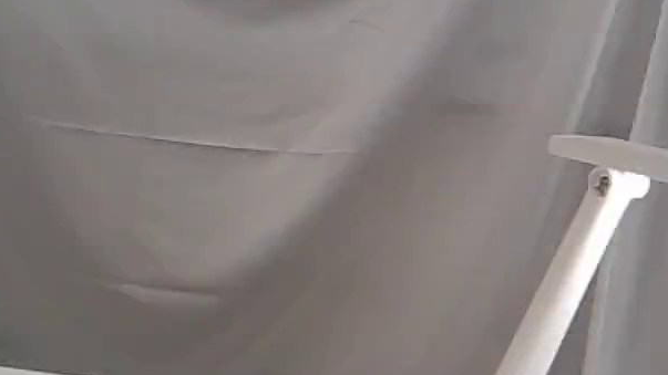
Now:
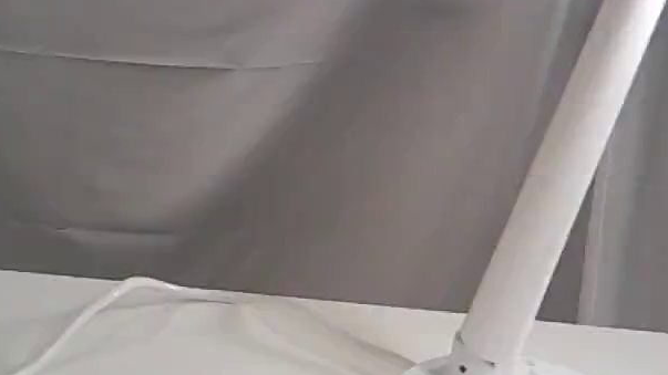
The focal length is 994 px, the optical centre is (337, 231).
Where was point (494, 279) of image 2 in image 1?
out of view
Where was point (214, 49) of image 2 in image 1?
[262, 134]
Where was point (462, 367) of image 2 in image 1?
out of view
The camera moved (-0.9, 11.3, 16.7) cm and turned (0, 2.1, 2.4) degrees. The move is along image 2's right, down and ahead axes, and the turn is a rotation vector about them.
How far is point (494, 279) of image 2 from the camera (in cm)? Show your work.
Same point in image 1: out of view, so can't triangulate
Estimated depth: about 51.7 cm
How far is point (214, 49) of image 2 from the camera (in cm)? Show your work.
Same point in image 1: (262, 134)
Lens distortion: small
Corrected for the turn = (262, 134) rotated by (0, -2.1, -2.4) degrees = (221, 138)
Shift in y = 138 - 49 = 89 px
Pixels from centre = 138 - 231 = -93 px
Depth = (focal length * move down - pixels from centre * move ahead) / shift = (994 * 11.3 - (-93) * 16.7) / 89 = (11232.2 - (-1553.1)) / 89 = 12785.3 / 89 = 143.7 cm
